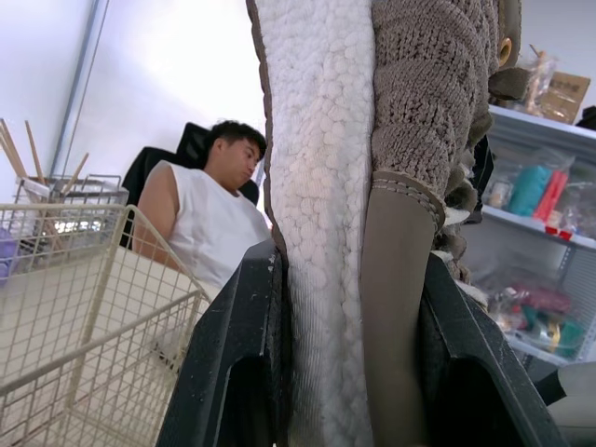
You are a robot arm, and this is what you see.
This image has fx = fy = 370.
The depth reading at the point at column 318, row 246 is 7 cm.
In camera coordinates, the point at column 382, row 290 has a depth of 6 cm.
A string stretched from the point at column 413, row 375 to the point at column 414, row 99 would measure 6 cm.
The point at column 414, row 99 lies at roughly 8 cm from the camera.
